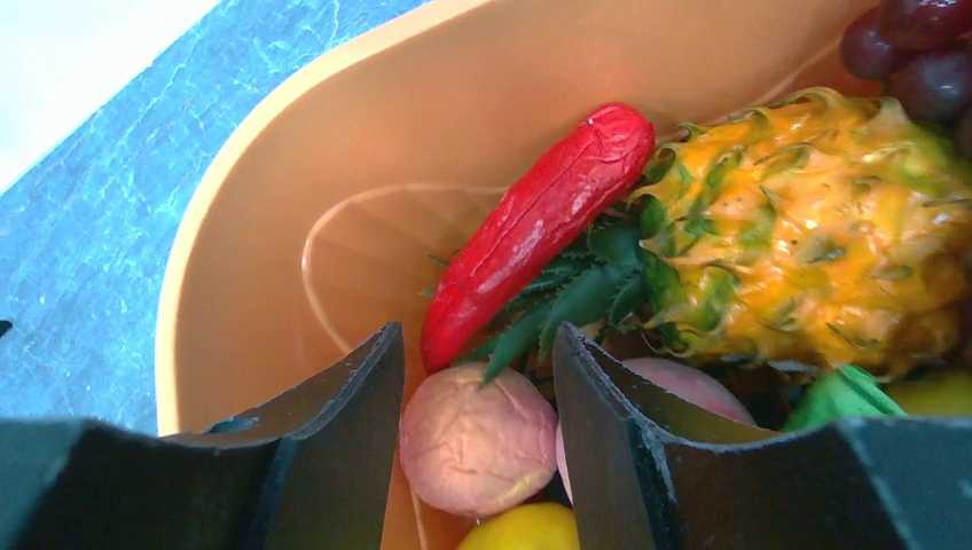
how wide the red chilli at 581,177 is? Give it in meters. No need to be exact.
0.03 meters
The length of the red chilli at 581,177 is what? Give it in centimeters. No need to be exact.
12 centimeters
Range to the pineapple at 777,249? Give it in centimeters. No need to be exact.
14 centimeters
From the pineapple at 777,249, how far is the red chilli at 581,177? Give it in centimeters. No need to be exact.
6 centimeters
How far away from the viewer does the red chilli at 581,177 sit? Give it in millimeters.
166 millimeters
